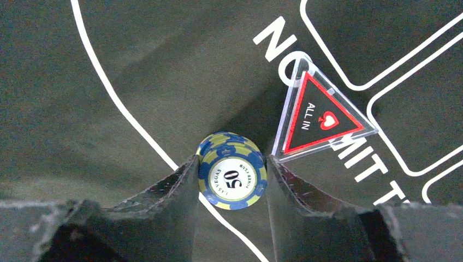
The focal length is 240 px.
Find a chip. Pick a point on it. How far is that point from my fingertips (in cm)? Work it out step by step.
Where the fingertips would meet: at (232, 159), depth: about 14.9 cm
Chip: at (232, 169), depth: about 13.2 cm
Ahead = object depth - fingertip depth = 13.2 - 14.9 = -1.7 cm
Right of the fingertips: about 0.0 cm
Down from the fingertips: about 0.3 cm
Total distance = sqrt(ahead^2 + right^2 + down^2) = sqrt((-1.7)^2 + 0.0^2 + 0.3^2) = 1.7 cm
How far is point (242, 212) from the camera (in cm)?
17.4
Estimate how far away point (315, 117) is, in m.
0.148
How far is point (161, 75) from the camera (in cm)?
15.0
